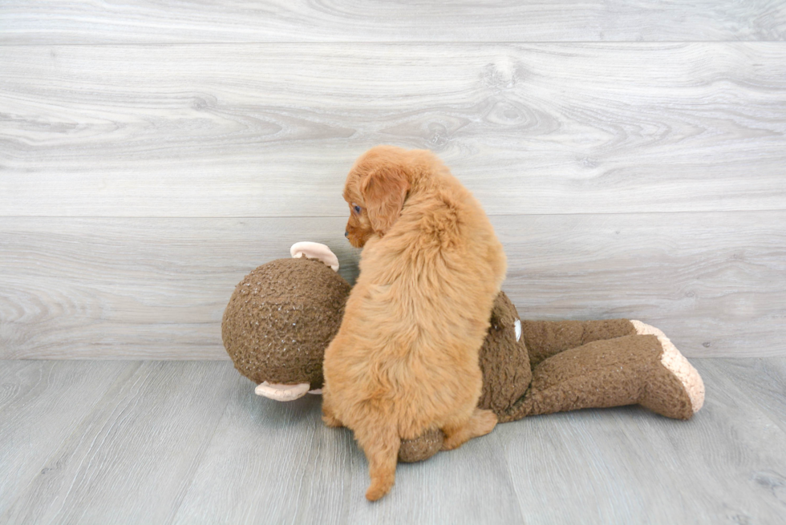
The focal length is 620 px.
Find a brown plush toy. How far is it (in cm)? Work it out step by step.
Position in the image: (507, 351)
Endpoints: (226, 315), (703, 387)
Span in pixels = √((703 - 226)² + (387 - 315)²) = 482 px
True span ≈ 46.0 cm
Distance from the camera = focal length · true span / span in pixels = 620 · 46.0 / 482 = 59.2 cm
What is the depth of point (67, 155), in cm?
67.9
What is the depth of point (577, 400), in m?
0.60
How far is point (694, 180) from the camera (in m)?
0.67
